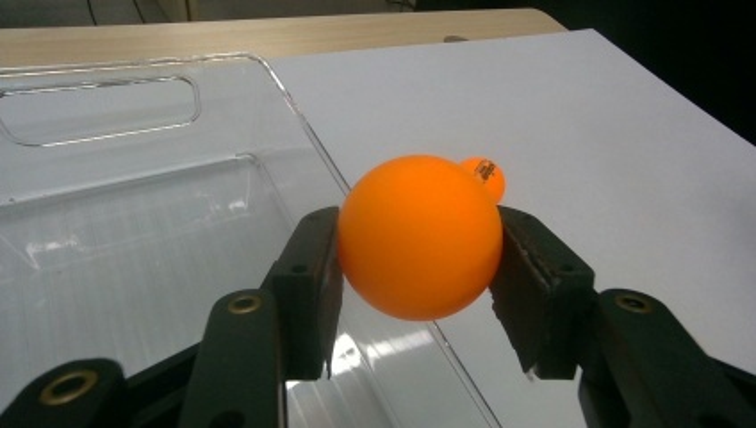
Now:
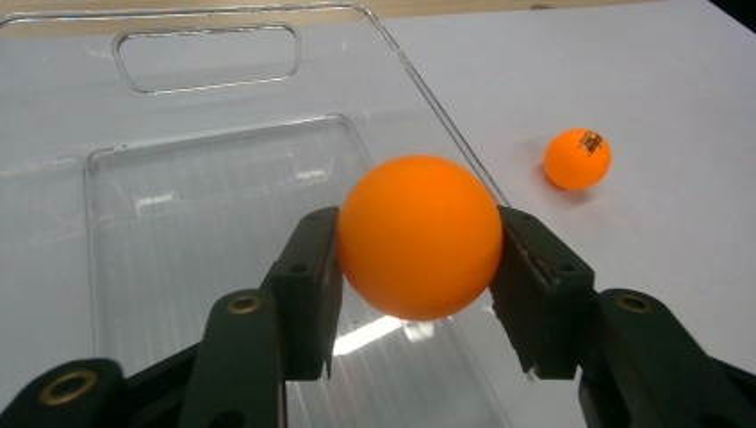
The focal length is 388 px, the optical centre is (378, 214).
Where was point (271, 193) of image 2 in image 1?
[178, 237]
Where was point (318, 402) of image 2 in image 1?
out of view
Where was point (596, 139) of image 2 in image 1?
[489, 167]
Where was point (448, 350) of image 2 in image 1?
[355, 379]
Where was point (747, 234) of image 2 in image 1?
[629, 242]
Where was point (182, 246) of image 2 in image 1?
[79, 301]
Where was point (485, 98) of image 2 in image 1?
[396, 130]
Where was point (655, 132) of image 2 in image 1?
[552, 153]
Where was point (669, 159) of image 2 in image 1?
[564, 178]
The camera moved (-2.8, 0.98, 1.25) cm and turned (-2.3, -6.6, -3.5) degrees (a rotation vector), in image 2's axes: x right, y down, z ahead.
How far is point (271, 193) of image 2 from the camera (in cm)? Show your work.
Match in image 1: (178, 237)
Lens distortion: small
Corrected for the turn = (178, 237) rotated by (2.3, 6.6, 3.5) degrees = (231, 210)
Disparity in x = 231 - 271 = -40 px
Pixels from centre = 231 - 378 = -147 px
Depth = (focal length * move right - pixels from centre * move ahead) / disparity = (388 * (-2.8) - (-147) * 1.25) / (-40) = (-1086.4 - (-183.75)) / (-40) = -902.65 / (-40) = 22.6 cm
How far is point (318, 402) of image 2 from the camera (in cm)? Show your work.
Match in image 1: out of view, so can't triangulate
Depth: about 16.5 cm
